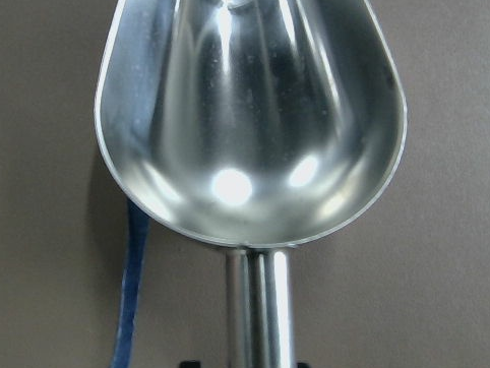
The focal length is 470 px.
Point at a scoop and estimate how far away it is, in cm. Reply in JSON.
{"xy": [251, 109], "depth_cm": 16.4}
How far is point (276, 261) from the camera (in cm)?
15.8
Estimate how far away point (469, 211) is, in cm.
18.9
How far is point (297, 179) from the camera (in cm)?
14.8
